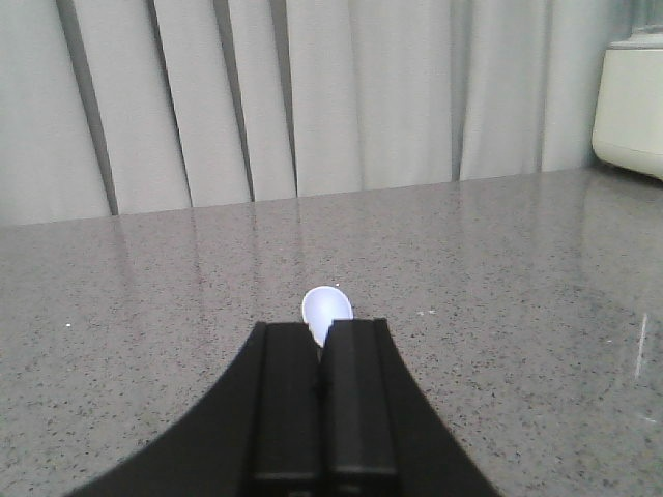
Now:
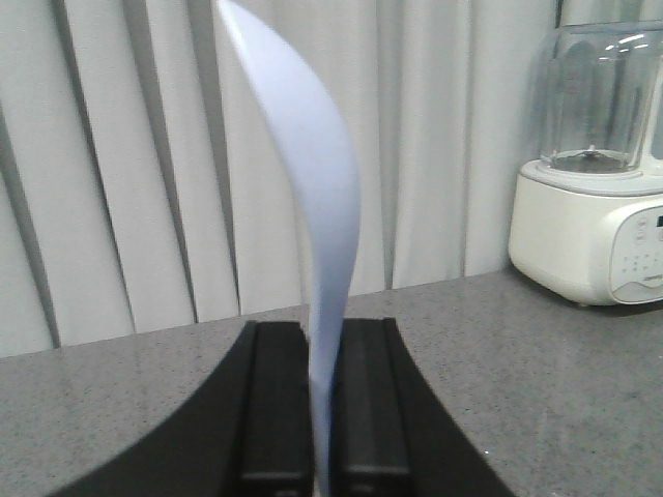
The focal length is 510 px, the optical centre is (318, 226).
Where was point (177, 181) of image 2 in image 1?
[237, 40]
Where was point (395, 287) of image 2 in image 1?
[462, 178]
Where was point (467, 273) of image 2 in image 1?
[544, 168]
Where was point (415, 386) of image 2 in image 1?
on the gripper
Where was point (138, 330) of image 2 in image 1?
[195, 204]
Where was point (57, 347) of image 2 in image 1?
[115, 214]
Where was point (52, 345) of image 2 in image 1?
[110, 212]
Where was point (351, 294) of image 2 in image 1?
[414, 183]
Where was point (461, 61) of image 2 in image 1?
out of view
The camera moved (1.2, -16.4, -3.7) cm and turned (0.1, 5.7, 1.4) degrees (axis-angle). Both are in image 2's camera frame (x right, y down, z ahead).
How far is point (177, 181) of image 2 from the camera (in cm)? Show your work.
Same point in image 1: (237, 40)
Lens distortion: small
Corrected for the turn = (237, 40) rotated by (-0.1, -5.7, -1.4) degrees = (179, 40)
Shift in y = 40 - 181 = -141 px
Pixels from centre = 40 - 226 = -186 px
Depth = (focal length * move down - pixels from centre * move ahead) / shift = (510 * (-16.4) - (-186) * (-3.7)) / (-141) = (-8364 - 688.2) / (-141) = -9052.2 / (-141) = 64.2 cm
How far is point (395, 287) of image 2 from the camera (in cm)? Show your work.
Same point in image 1: (462, 178)
Lens distortion: small
Corrected for the turn = (462, 178) rotated by (-0.1, -5.7, -1.4) degrees = (407, 177)
Shift in y = 177 - 287 = -110 px
Pixels from centre = 177 - 226 = -49 px
Depth = (focal length * move down - pixels from centre * move ahead) / shift = (510 * (-16.4) - (-49) * (-3.7)) / (-110) = (-8364 - 181.3) / (-110) = -8545.3 / (-110) = 77.7 cm
